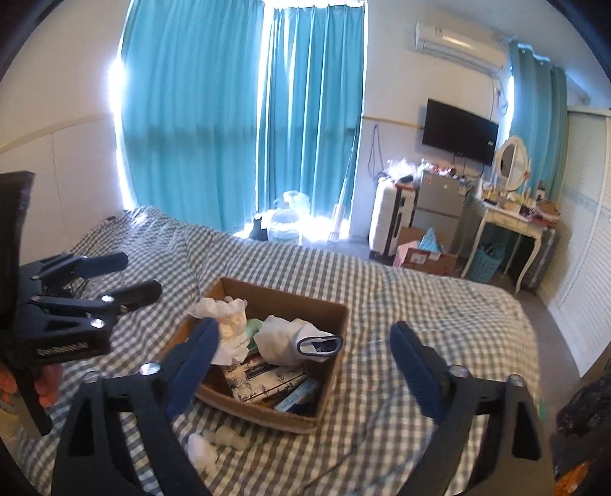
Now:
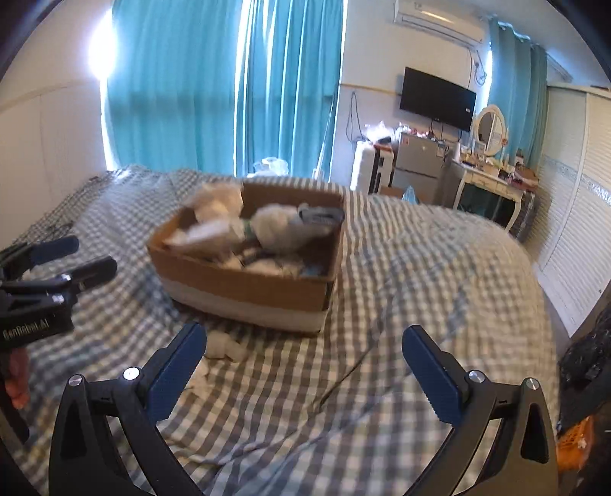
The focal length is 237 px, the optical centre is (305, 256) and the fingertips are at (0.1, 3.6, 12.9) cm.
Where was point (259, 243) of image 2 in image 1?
[262, 357]
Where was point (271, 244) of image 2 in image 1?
[273, 360]
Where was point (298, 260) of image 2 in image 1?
[299, 370]
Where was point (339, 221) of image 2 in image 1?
[336, 352]
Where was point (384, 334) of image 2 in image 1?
[364, 445]
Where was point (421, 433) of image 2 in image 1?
out of view
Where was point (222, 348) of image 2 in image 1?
[229, 440]
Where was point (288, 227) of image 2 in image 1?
[288, 348]
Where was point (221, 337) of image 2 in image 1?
[228, 433]
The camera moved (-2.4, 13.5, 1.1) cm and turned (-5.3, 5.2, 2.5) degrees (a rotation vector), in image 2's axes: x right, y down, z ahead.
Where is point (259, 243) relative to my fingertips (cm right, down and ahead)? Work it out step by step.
In image 1: (262, 357)
Lens distortion: too large to triangulate
Estimated depth: about 31.1 cm
Right of the camera = (x - centre x) * depth / focal length = (259 - 305) * 31.1 / 237 = -6.0 cm
Down from the camera = (y - centre y) * depth / focal length = (243 - 256) * 31.1 / 237 = -1.7 cm
From the fingertips = (right, down, depth) - fingertips = (-6.0, -1.7, 31.1) - (0.1, 3.6, 12.9) = (-6.1, -5.3, 18.2) cm
Between the fingers? no
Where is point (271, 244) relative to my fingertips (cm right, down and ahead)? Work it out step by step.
In image 1: (273, 360)
Lens distortion: too large to triangulate
Estimated depth: about 30.0 cm
Right of the camera = (x - centre x) * depth / focal length = (271 - 305) * 30.0 / 237 = -4.3 cm
Down from the camera = (y - centre y) * depth / focal length = (244 - 256) * 30.0 / 237 = -1.5 cm
From the fingertips = (right, down, depth) - fingertips = (-4.3, -1.5, 30.0) - (0.1, 3.6, 12.9) = (-4.4, -5.1, 17.1) cm
Between the fingers? no
